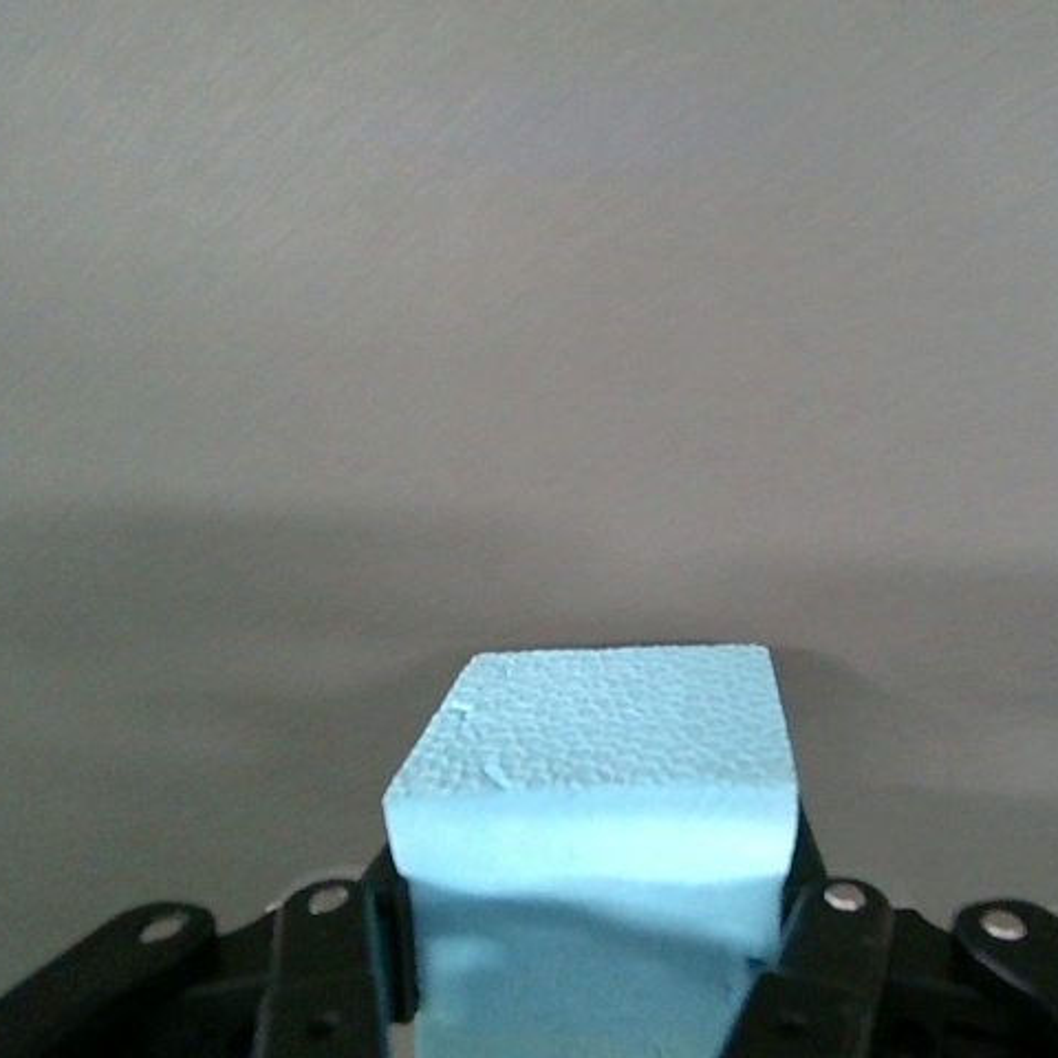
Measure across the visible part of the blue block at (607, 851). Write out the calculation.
True size ≈ 5.8 cm
Edge pixels: (393, 851), (790, 851)
Apparent size = 790 − 393 = 397 px
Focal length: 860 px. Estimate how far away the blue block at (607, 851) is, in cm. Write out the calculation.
Depth = focal length × true size ÷ apparent size = 860 × 5.8 ÷ 397 = 12.6 cm
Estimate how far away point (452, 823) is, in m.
0.12
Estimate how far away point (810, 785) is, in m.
0.19
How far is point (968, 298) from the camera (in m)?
0.17
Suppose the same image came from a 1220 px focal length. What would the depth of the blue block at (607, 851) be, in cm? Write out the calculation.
Depth = focal length × true size ÷ apparent size = 1220 × 5.8 ÷ 397 = 17.8 cm
